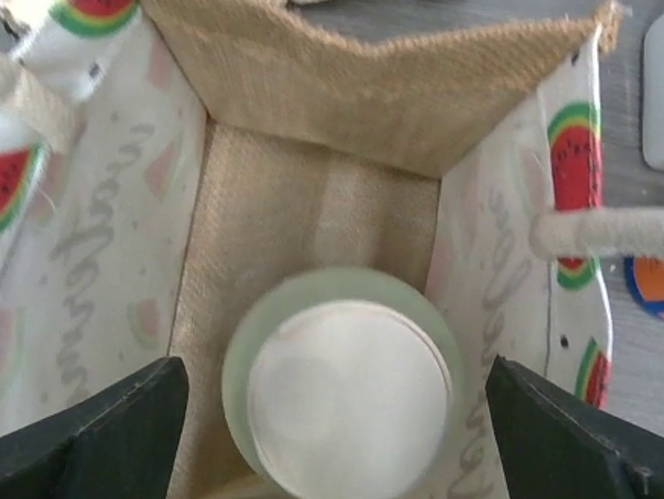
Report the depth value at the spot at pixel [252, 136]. 29.5 centimetres.
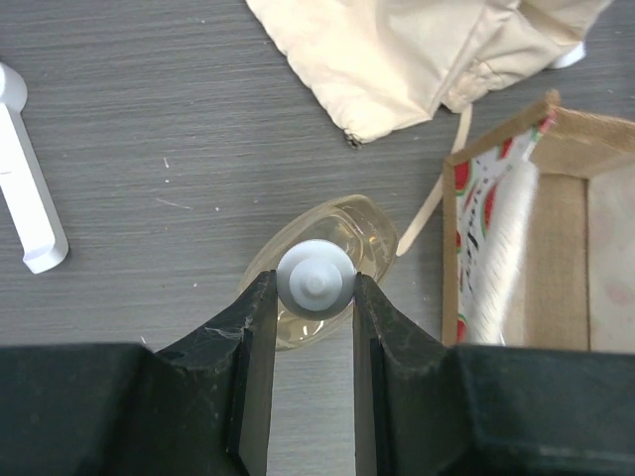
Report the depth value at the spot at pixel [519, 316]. 34.3 centimetres.
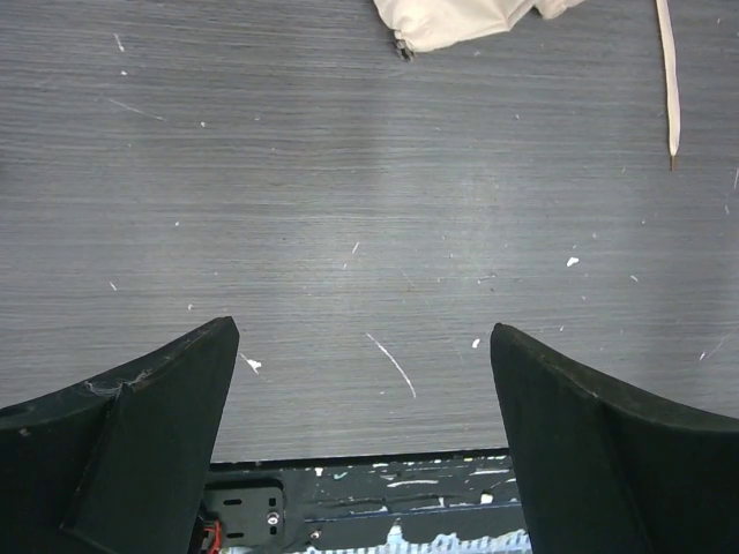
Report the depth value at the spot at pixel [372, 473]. 42.6 centimetres.
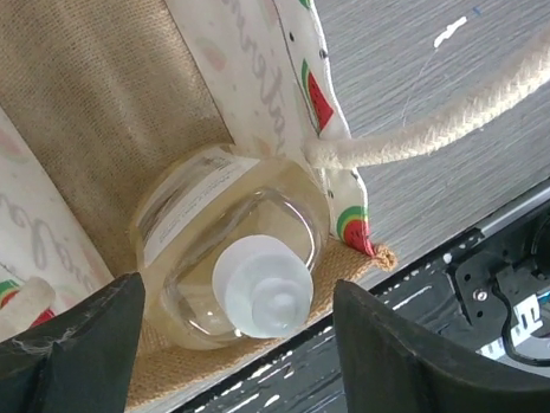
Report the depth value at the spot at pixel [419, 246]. 38.1 centimetres.
